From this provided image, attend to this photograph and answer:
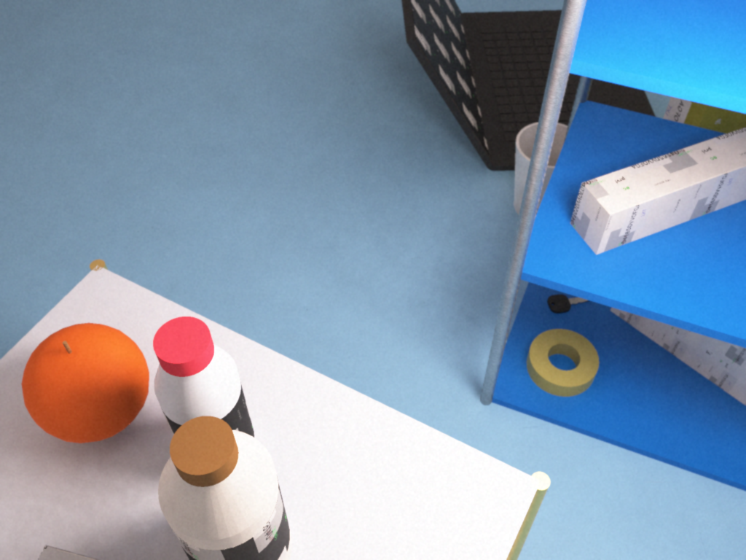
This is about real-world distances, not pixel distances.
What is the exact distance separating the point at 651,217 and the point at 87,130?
75.4 cm

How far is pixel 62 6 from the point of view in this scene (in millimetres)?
1206

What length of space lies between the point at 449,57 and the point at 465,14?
0.258m

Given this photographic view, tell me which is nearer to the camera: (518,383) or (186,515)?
(186,515)

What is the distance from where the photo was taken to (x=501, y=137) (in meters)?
0.982

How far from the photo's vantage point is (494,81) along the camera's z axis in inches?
41.57

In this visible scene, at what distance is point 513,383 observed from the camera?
0.751 metres

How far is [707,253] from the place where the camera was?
601 millimetres

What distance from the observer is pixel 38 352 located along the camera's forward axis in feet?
1.525

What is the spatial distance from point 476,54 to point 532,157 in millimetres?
652

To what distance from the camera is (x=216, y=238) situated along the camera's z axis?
888mm

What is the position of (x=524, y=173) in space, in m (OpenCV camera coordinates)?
(0.171, -0.120, 0.848)

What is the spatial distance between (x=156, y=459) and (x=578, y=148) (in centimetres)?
44.7

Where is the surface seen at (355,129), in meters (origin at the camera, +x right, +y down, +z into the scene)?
(-0.024, -0.203, 1.012)

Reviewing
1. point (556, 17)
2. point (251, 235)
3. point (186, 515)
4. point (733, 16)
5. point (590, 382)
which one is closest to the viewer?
point (186, 515)

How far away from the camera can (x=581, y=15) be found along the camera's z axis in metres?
0.414

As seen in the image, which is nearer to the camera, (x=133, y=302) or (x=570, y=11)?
(x=570, y=11)
